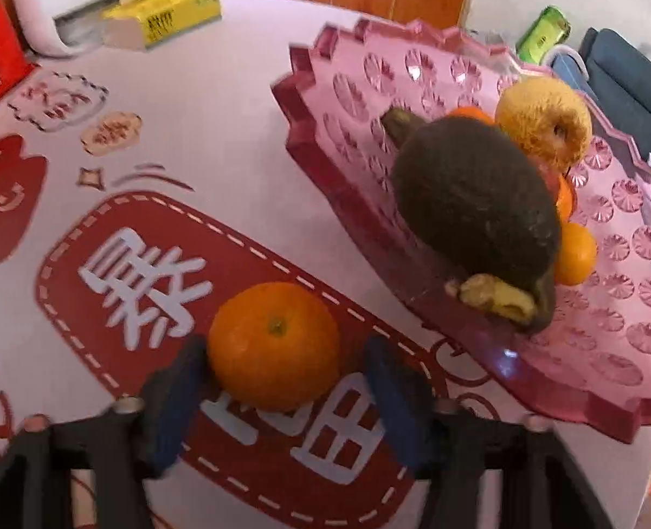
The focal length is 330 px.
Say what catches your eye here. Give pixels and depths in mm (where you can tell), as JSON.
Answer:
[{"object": "dark avocado", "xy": [475, 206], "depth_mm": 96}, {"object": "yellow apple", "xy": [545, 122], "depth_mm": 151}, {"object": "orange", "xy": [274, 344], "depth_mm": 96}, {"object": "pink tray", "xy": [637, 260]}]

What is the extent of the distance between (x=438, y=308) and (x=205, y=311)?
3.92 inches

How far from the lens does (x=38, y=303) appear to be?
119 mm

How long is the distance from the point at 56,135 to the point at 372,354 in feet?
0.927

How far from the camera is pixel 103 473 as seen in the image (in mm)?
45

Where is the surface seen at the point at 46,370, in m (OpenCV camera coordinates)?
(-0.123, 0.050, 0.104)

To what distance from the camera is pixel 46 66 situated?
0.268 m

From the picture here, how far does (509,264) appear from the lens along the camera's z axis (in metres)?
0.093

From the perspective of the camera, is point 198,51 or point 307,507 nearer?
point 307,507

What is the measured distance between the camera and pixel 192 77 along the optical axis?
0.241 meters

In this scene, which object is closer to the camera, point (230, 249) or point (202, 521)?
point (202, 521)

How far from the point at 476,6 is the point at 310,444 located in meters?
2.053

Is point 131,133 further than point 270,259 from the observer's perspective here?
Yes

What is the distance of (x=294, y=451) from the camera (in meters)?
0.109

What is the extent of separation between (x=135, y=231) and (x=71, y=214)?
51mm

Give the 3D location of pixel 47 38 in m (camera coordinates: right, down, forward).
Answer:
(-0.343, -0.291, 0.231)

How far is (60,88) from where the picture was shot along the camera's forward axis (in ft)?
0.759

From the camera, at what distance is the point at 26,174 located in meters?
0.163
